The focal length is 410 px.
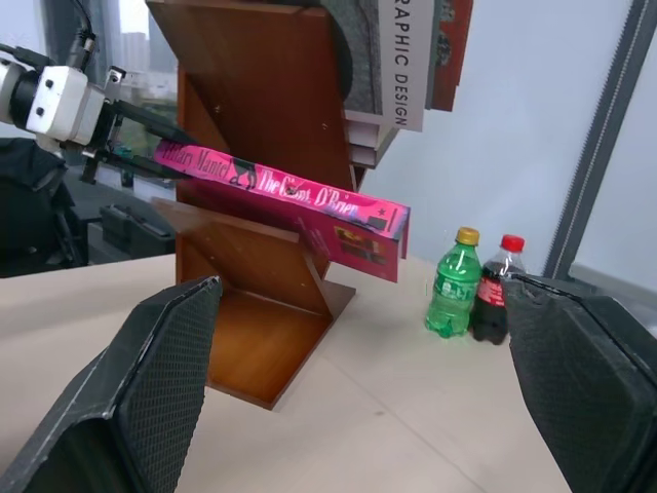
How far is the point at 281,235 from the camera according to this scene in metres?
0.377

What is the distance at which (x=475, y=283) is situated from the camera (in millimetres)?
544

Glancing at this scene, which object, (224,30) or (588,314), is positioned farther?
(224,30)

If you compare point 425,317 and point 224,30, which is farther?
point 425,317

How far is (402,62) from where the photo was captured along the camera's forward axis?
34.8cm

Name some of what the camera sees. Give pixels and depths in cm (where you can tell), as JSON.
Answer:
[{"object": "bookshelf", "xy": [257, 73]}, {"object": "book", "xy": [277, 191], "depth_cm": 35.7}]

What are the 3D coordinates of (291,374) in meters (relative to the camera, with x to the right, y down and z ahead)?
(-0.036, 0.142, 0.448)

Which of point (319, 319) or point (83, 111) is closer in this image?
point (83, 111)

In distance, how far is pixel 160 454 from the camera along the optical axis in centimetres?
6.8

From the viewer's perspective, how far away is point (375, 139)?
1.451 feet

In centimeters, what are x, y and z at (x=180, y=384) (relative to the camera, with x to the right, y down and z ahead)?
(-2.7, 2.6, 7.6)

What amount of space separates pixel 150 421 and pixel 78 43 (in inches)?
13.90

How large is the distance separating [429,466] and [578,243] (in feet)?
2.134

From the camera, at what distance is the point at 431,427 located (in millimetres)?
407

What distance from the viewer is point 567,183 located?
2.639 ft

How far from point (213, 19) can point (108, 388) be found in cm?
37.5

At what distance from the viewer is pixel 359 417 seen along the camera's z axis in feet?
1.344
